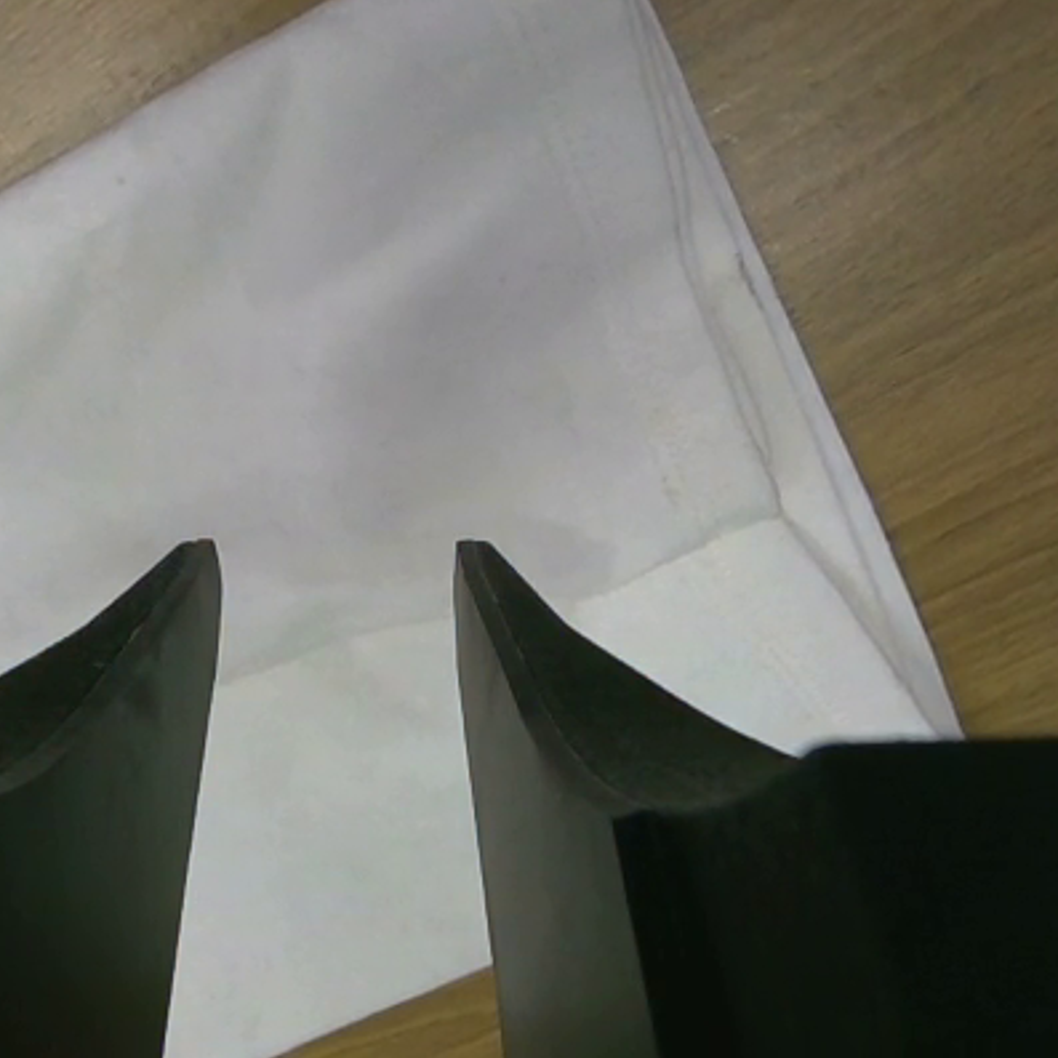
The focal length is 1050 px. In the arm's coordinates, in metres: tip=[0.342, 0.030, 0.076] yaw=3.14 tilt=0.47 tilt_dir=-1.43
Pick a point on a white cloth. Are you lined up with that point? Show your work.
White cloth: pixel (406, 289)
Where the gripper would land: (366, 405)
Offset right in the image ≈ 0.008 m
Offset up in the image ≈ 0.024 m
Image right, in the arm's axes = (cos(yaw), sin(yaw)) = (cos(3.14), sin(3.14)) = (-1.000, 0.002)
Image up, in the arm's axes = (-sin(yaw), cos(yaw)) = (-0.002, -1.000)
Move = offset right · image right + offset up · image up = 0.008 · (-1.000, 0.002) + 0.024 · (-0.002, -1.000) = (-0.008, -0.024) m
Goal = tip + move = (0.342, 0.030) + (-0.008, -0.024) = (0.334, 0.006) m
Distance to move = √((-0.008)² + (-0.024)²) = 0.025 m
Lined up (within 0.02 m)? 0.025 ≥ 0.02, so no
